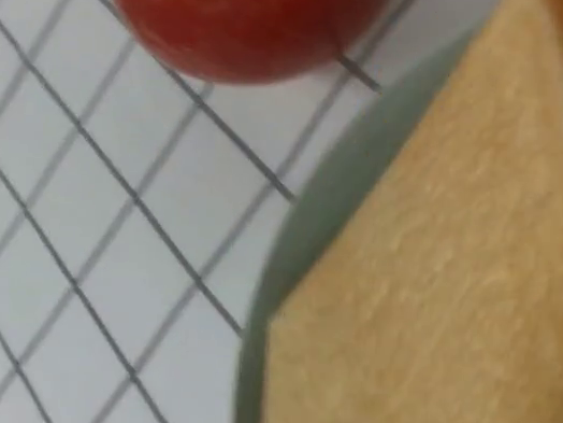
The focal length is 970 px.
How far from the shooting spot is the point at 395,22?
283mm

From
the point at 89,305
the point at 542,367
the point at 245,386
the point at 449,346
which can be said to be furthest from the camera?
the point at 89,305

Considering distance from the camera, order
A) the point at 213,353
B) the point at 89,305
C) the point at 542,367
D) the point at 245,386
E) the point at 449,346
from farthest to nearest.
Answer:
the point at 89,305
the point at 213,353
the point at 245,386
the point at 449,346
the point at 542,367

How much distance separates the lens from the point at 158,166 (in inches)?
13.30

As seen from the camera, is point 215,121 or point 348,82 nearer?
point 348,82

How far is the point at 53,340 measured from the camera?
356 mm

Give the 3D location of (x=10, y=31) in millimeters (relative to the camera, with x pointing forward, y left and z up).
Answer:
(419, 116, 77)

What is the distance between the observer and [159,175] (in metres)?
0.34

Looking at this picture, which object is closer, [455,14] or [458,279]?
[458,279]

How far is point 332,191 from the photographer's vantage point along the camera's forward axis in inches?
10.61

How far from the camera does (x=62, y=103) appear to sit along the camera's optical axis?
1.260ft

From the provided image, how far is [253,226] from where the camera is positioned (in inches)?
11.95

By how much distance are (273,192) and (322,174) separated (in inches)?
1.36

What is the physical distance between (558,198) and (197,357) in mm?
183

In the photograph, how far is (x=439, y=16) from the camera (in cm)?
27.4

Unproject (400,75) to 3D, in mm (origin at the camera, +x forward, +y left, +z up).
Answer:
(279, -33, 38)

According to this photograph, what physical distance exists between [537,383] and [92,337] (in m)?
0.23

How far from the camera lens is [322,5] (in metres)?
0.26

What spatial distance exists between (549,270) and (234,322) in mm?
169

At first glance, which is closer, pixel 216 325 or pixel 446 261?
pixel 446 261

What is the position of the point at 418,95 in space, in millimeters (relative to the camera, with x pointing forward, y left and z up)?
(258, -35, 30)

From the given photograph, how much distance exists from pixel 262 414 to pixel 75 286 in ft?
0.39
